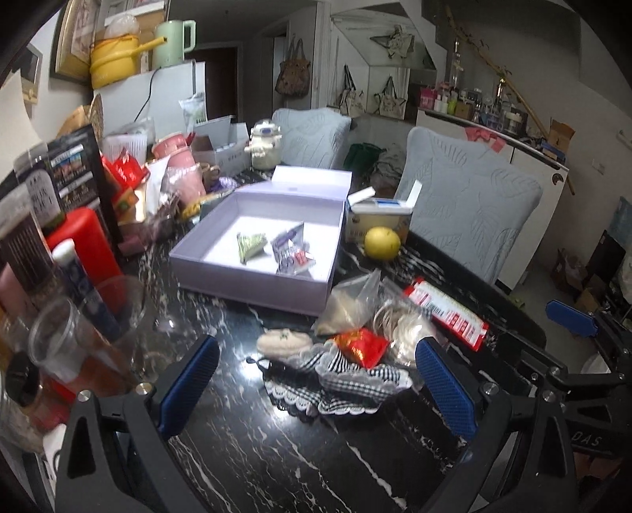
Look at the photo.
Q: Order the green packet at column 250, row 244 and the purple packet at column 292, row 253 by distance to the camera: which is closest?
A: purple packet
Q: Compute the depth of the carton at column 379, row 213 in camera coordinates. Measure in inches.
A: 15.4
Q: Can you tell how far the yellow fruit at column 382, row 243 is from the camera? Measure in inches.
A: 14.0
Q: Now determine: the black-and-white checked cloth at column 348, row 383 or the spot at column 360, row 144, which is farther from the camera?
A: spot at column 360, row 144
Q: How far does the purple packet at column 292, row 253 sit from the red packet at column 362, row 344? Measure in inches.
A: 5.9
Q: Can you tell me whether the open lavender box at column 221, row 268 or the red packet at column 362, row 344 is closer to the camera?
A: red packet
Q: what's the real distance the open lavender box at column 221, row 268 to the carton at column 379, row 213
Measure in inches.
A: 10.4
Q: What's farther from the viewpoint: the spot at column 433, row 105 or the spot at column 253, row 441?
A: spot at column 433, row 105
